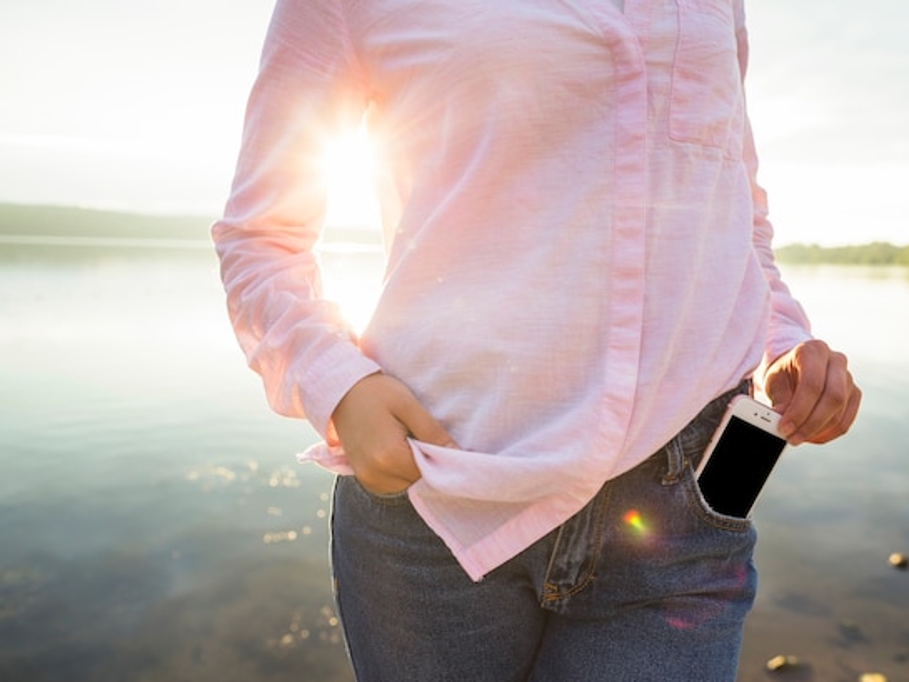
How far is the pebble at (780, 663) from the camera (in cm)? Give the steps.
Edge pixels: (765, 665), (798, 659)
Real size ≈ 21.0 cm
Apparent size = √((798 − 765)² + (665 − 659)²) = 34 px
Focal length ≈ 620 px
Depth = focal length × real size ÷ apparent size = 620 × 21.0 ÷ 34 = 382.9 cm
